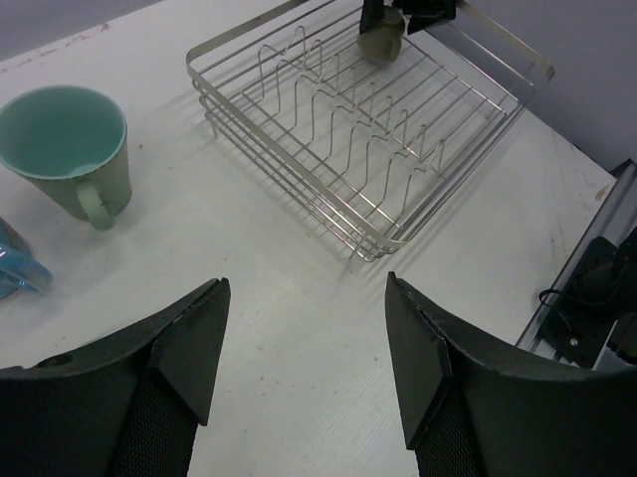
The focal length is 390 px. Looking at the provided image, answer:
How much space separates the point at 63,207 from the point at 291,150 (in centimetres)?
27.1

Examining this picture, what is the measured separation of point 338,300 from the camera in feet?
1.454

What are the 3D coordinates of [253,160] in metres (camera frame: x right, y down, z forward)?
(-0.091, -0.104, 0.495)

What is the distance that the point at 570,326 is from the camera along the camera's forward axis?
18.77 inches

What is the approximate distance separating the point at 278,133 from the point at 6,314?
36.2 cm

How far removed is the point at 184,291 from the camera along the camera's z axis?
411 millimetres

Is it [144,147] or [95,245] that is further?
[144,147]

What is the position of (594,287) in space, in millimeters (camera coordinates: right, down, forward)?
(334, 57, 474)

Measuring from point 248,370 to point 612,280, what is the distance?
0.427m

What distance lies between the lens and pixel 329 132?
0.546m

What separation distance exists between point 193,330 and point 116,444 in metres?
0.039

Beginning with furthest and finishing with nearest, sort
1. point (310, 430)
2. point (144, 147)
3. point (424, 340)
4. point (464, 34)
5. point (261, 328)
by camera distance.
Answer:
point (464, 34) → point (144, 147) → point (261, 328) → point (310, 430) → point (424, 340)

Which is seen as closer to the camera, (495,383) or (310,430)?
(495,383)

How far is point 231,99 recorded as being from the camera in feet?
1.756

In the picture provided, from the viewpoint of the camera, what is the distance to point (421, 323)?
10.7cm

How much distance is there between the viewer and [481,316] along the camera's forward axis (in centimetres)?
47.4

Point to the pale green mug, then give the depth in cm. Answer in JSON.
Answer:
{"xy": [70, 149], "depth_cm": 38.6}

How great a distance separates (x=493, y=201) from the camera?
1.834ft
